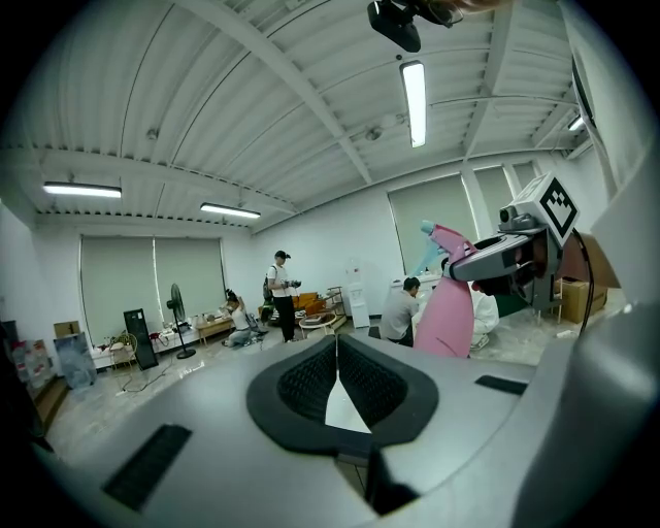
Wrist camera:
Straight-line distance, the surface at (217, 230) to the surface at (273, 248): 1.58 m.
The surface at (208, 199) is at a depth of 2.34 m.
The distance between the lens and the surface at (349, 185) is 2.94 m.
The camera's distance to the surface at (273, 248) comes out to 4.08 m.
From the lens, the surface at (424, 167) is about 2.32 m away.
